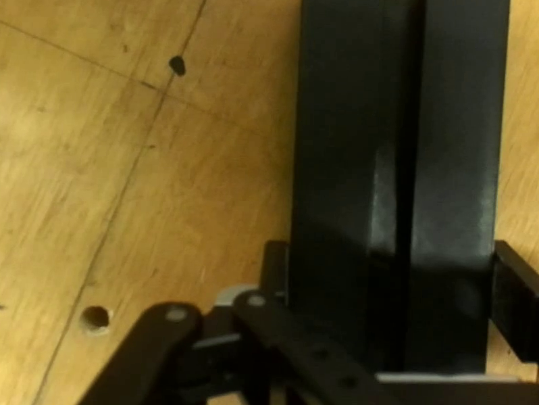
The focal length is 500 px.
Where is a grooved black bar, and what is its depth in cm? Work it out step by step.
Position in the image: (465, 1)
Endpoints: (416, 172), (497, 177)
Span in pixels = sqrt((497 - 416)^2 + (177 - 172)^2) = 81 px
Real span ≈ 2.5 cm
Depth = focal length * real span / span in pixels = 500 * 2.5 / 81 = 15.4 cm
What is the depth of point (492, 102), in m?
0.148
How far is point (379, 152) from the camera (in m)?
0.157
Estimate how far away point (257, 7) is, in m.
0.166
